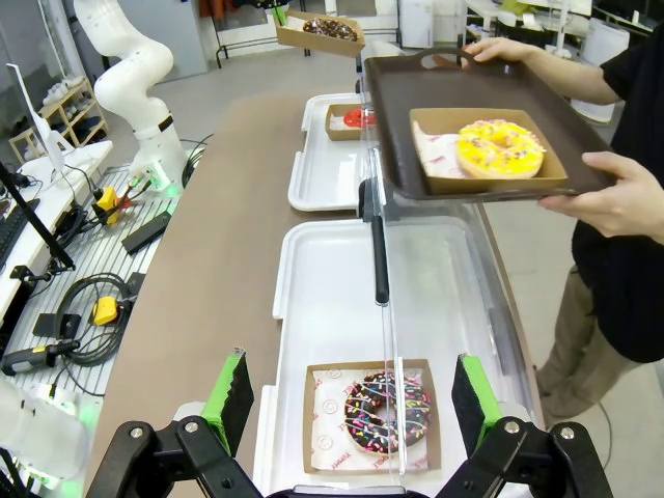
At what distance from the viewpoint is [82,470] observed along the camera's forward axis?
0.490 m

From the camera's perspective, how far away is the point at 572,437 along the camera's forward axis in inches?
3.10

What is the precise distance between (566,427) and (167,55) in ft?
3.553

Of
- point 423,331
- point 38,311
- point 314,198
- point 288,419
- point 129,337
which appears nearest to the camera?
point 288,419

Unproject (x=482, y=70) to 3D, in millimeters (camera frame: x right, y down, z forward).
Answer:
(253, -318, 547)

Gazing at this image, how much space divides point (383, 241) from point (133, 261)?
73.8cm

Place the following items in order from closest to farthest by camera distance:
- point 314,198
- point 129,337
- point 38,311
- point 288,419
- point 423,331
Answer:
1. point 288,419
2. point 423,331
3. point 129,337
4. point 314,198
5. point 38,311

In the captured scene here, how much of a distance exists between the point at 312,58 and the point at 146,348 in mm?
3907

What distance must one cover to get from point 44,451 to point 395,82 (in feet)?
2.787

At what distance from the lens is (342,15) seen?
146.34 inches

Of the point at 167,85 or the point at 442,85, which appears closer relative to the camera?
the point at 442,85

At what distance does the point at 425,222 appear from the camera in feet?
1.940

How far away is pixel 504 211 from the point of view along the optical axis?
1.874m

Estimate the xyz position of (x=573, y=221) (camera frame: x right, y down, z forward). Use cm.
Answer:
(132.3, -20.0, 177.4)

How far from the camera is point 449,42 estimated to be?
376.7cm

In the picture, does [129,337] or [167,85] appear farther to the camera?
[167,85]

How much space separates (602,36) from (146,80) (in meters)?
2.993

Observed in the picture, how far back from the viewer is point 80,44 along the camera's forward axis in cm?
296.4

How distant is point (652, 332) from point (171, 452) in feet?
2.160

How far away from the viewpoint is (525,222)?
1.807 meters

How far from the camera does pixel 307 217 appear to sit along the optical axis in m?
0.656

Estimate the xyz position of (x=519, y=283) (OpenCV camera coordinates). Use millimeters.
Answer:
(842, 118, 1559)

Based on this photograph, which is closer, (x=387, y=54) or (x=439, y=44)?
(x=387, y=54)
